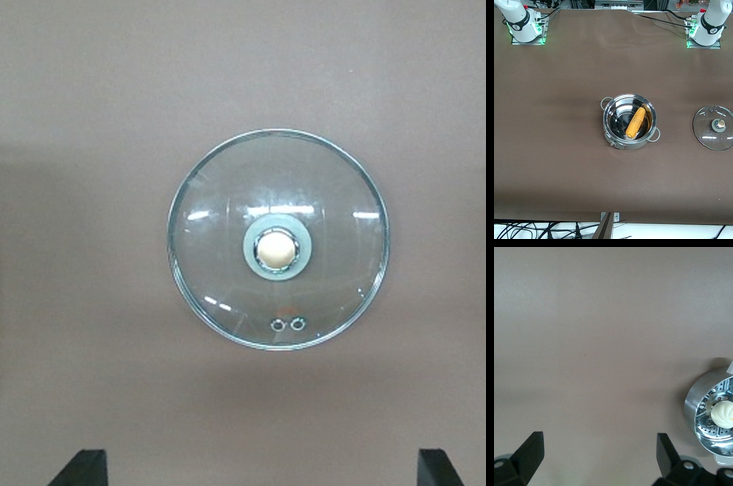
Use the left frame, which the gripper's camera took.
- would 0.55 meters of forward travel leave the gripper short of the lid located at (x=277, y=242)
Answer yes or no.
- No.
